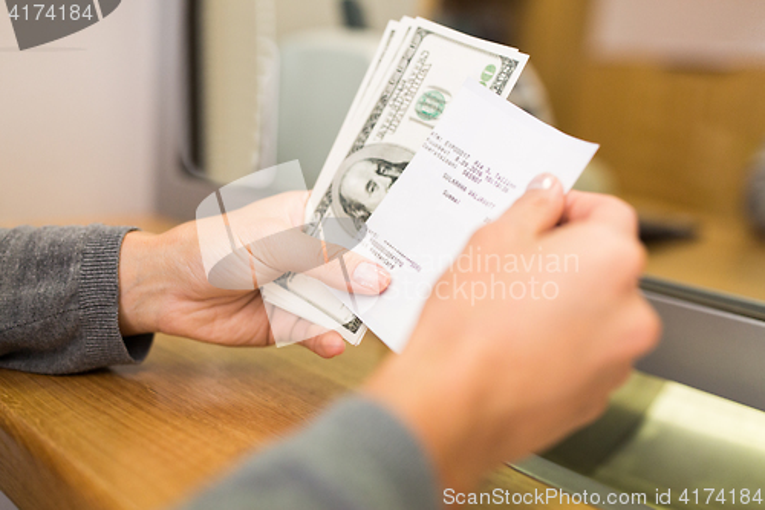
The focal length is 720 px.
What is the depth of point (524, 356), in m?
0.227
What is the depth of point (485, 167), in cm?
31.3
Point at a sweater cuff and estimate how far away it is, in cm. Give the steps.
Location: (106, 300)
Opposite edges: (97, 225), (113, 363)
Span in the image = √((113 - 97)² + (363 - 225)²) = 139 px
Real span ≈ 6.8 cm
Depth = focal length · real span / span in the image = 720 · 6.8 / 139 = 35.2 cm
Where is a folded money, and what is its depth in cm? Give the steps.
Location: (389, 140)
Opposite edges: (291, 311), (453, 32)
Span in the image = √((453 - 291)² + (311 - 32)²) = 323 px
Real span ≈ 16.7 cm
Depth = focal length · real span / span in the image = 720 · 16.7 / 323 = 37.2 cm
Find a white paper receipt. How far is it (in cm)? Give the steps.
Location: (456, 199)
Opposite edges: (358, 316), (527, 114)
Span in the image = √((527 - 358)² + (316 - 114)²) = 263 px
Real span ≈ 11.8 cm
Depth = focal length · real span / span in the image = 720 · 11.8 / 263 = 32.3 cm
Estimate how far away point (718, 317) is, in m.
0.379
